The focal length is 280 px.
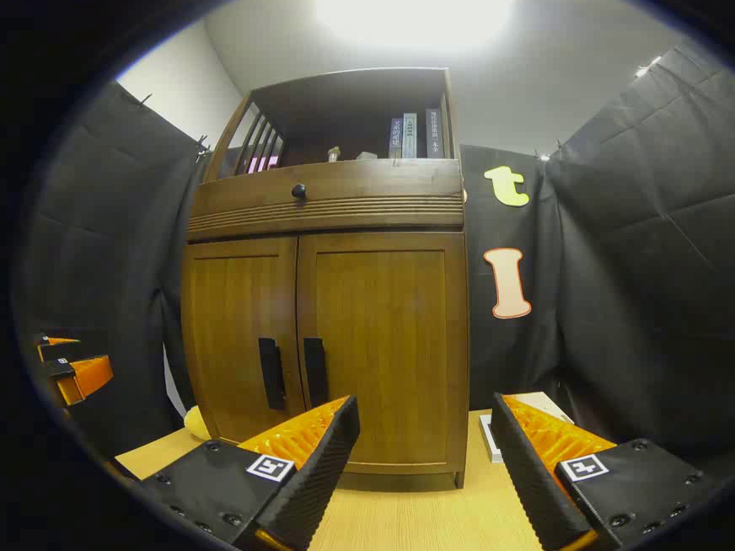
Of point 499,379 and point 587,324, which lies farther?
point 499,379

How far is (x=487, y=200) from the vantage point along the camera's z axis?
3.599ft

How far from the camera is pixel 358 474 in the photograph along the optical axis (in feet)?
1.623

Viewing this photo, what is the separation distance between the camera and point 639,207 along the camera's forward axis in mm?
485

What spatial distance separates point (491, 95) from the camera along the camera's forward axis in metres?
1.044

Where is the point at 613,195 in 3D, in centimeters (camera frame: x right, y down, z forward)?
(82.1, -33.9, 60.7)

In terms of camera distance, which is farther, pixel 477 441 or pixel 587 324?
pixel 587 324

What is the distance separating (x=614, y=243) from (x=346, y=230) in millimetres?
874

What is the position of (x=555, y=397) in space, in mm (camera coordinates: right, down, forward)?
(798, 617, 859)

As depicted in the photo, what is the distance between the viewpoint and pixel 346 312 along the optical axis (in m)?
0.442

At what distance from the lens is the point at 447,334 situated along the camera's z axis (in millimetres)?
407

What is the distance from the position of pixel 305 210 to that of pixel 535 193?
3.710 ft

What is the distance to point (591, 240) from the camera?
0.764m

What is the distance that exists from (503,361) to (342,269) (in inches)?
35.19

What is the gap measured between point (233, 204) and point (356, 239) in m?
0.291

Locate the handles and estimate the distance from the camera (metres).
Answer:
(273, 373), 0.425 metres

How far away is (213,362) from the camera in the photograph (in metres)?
0.475

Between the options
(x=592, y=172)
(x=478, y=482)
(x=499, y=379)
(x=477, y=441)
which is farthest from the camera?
(x=499, y=379)
